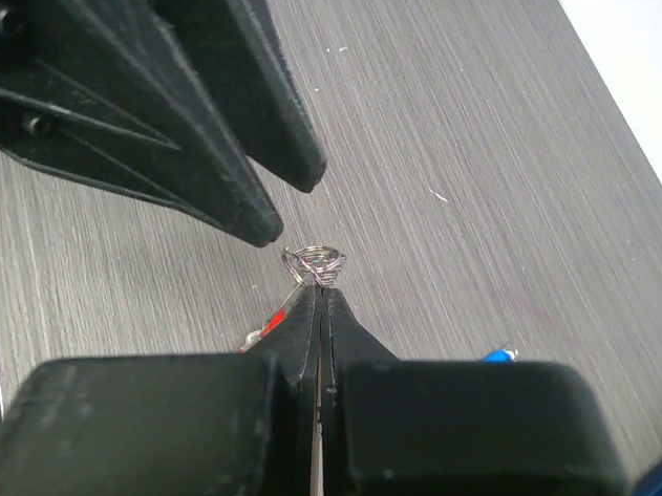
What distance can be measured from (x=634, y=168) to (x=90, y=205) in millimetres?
594

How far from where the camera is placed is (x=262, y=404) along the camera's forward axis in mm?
40

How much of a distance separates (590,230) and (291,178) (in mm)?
425

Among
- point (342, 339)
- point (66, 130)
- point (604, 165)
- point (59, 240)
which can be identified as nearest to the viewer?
point (342, 339)

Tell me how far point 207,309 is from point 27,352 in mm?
117

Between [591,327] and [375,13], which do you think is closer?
[591,327]

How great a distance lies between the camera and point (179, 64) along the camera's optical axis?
0.095m

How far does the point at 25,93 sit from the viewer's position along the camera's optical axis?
100 mm

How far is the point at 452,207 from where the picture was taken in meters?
0.406

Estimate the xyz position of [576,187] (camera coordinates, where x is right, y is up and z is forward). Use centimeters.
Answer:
(28.0, 6.9, 46.4)

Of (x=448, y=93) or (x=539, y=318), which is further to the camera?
(x=448, y=93)

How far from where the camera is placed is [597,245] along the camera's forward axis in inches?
17.47

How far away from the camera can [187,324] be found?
301 mm

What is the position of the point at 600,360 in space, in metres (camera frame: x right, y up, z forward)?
(0.263, -0.109, 0.396)

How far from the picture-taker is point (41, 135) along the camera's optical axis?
117 mm

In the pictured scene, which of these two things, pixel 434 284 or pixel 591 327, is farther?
pixel 591 327

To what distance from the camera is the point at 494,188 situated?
429 millimetres

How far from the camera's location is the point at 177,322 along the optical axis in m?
0.300

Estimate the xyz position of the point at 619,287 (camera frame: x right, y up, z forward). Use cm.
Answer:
(30.7, -4.3, 43.3)

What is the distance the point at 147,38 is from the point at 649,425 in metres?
0.503

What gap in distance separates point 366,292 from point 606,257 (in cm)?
28.6

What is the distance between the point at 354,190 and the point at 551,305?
225 millimetres

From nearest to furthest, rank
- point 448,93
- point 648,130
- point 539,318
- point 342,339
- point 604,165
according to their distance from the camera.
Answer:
point 342,339
point 539,318
point 448,93
point 604,165
point 648,130
